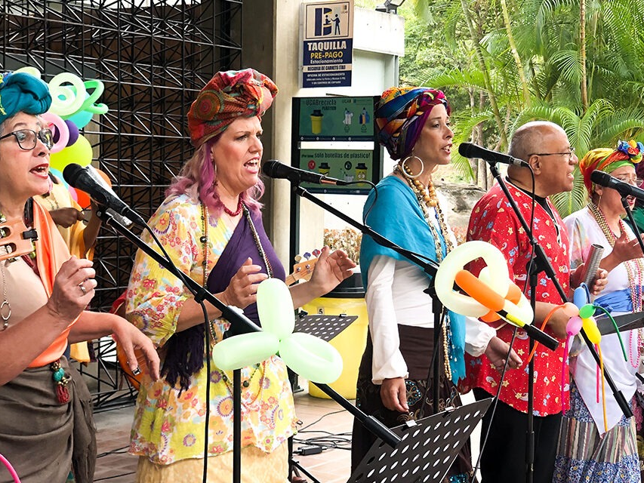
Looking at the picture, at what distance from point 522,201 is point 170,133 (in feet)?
18.8

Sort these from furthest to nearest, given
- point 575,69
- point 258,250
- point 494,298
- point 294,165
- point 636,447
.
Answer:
1. point 575,69
2. point 294,165
3. point 636,447
4. point 258,250
5. point 494,298

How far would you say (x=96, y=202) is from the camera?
2.22 m

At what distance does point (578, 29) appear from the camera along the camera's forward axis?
13.3 m

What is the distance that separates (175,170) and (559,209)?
209 inches

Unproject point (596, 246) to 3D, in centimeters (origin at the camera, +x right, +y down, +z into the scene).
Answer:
(115, 2, 388)

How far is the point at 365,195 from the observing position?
7.81 metres

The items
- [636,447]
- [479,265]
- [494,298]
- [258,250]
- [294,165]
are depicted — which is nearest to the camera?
[494,298]

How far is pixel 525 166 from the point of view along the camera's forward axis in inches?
138

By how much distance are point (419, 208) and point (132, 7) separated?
16.1 ft

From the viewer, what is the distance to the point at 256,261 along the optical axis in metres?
2.99

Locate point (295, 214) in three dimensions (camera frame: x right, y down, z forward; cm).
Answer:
(-22, -22, 773)

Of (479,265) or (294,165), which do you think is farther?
(294,165)

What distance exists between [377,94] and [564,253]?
15.6 ft

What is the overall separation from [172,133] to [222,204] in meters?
6.12

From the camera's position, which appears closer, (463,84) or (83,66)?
(83,66)

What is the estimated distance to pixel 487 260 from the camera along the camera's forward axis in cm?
234

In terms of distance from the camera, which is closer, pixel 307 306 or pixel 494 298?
pixel 494 298

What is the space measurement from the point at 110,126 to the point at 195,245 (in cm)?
572

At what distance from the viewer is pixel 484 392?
3979 millimetres

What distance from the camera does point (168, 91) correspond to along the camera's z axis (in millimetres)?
8971

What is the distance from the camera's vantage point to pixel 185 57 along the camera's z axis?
797 centimetres

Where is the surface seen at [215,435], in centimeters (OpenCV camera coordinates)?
(-32, 59, 286)
